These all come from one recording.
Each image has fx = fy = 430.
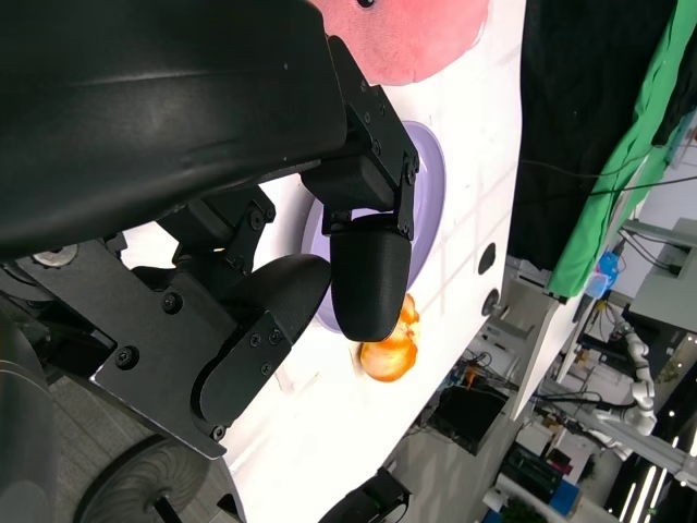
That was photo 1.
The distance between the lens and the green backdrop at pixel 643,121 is 79.5 centimeters.
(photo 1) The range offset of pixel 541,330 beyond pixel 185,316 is 114.3 centimeters.
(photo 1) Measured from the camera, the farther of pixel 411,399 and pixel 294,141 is pixel 411,399.
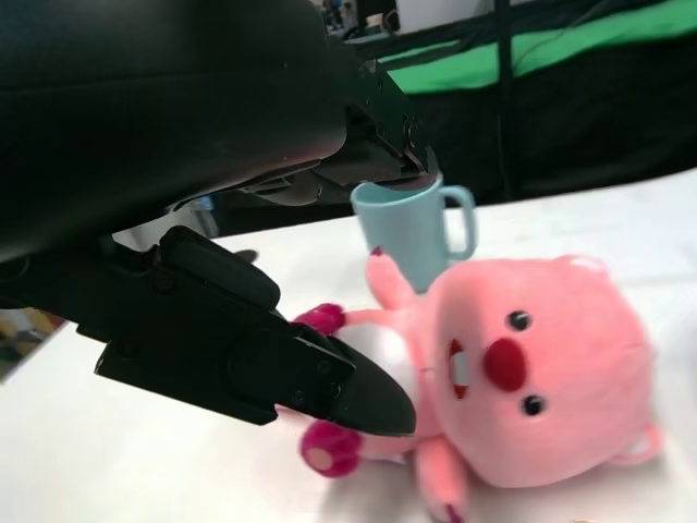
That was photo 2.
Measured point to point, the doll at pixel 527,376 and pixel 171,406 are 28.3 centimeters apart.
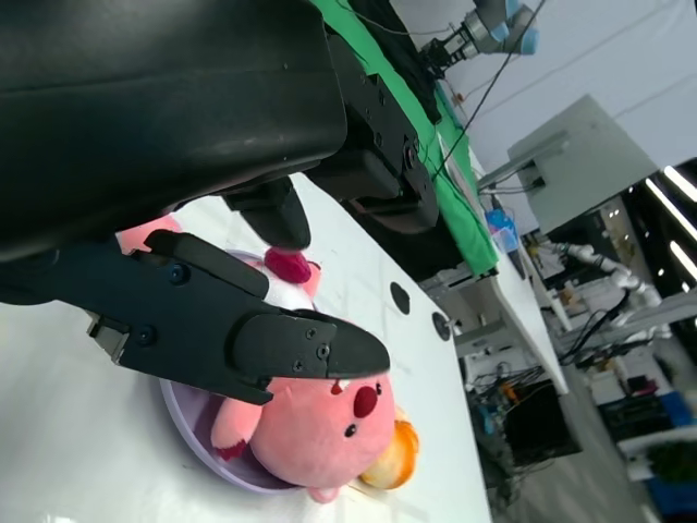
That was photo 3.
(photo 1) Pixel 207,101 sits 6.2 centimeters from the camera.
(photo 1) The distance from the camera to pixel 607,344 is 267.6 centimeters.
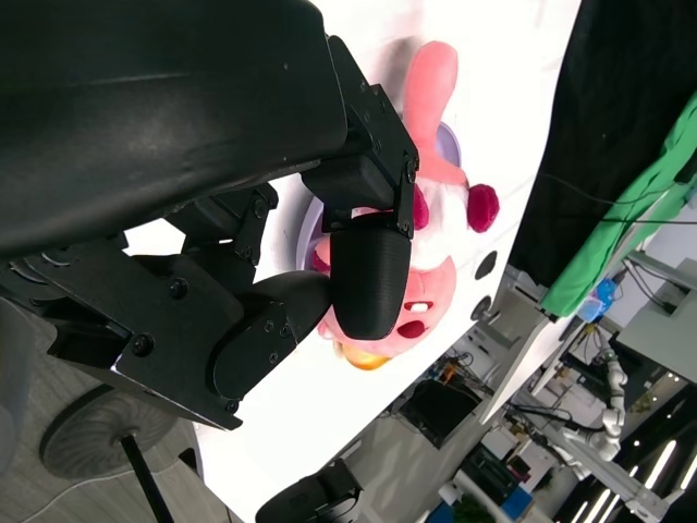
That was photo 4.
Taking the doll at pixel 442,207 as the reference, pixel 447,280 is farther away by 5.6 centimeters.
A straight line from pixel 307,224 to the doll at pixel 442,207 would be 9.9 centimeters long.
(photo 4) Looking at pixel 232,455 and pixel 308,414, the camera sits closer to pixel 232,455.
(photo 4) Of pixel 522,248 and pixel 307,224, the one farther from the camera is pixel 522,248.
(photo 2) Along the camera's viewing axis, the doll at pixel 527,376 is 18.0 centimeters out.
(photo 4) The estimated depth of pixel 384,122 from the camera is 12.7 centimeters.
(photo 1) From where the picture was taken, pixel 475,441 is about 253.0 centimeters away.
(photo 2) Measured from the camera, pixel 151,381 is 8.5 centimeters away.
